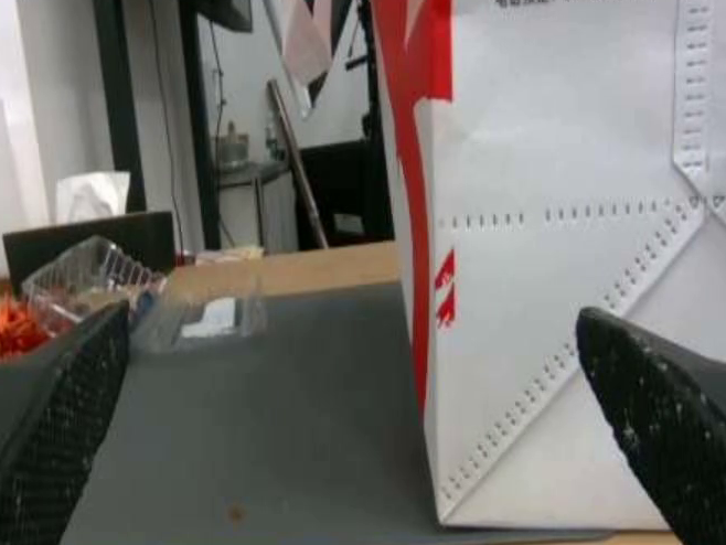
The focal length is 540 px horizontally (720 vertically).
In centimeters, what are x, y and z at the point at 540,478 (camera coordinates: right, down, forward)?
(7.2, 6.4, 22.7)

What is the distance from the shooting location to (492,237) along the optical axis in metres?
0.21

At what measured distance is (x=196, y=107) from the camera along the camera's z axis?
139.1cm

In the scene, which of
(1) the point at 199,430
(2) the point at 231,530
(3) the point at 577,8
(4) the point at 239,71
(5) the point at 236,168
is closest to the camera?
(3) the point at 577,8

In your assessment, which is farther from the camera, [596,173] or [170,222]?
[170,222]

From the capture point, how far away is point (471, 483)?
0.23 meters

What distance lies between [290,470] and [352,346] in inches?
6.71

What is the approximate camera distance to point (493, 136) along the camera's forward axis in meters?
0.21

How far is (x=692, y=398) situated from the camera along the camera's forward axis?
3.63 inches

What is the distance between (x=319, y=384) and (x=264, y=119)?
2335 millimetres

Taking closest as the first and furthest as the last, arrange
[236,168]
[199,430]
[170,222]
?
[199,430], [170,222], [236,168]

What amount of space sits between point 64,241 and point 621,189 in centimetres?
74.4

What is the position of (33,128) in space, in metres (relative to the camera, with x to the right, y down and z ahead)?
(-0.538, -0.177, 0.821)

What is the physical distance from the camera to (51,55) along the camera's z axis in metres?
0.87

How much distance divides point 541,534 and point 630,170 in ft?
0.38

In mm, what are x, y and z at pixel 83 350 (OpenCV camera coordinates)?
(-53, 11, 95)

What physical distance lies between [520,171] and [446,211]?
2.9 cm

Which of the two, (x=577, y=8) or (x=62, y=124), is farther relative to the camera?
(x=62, y=124)

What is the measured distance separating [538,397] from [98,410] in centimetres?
17.2

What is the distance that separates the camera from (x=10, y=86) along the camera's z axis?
809 millimetres

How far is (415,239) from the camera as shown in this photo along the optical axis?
249 mm

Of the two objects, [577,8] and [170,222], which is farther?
[170,222]

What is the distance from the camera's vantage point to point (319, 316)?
54.1 cm
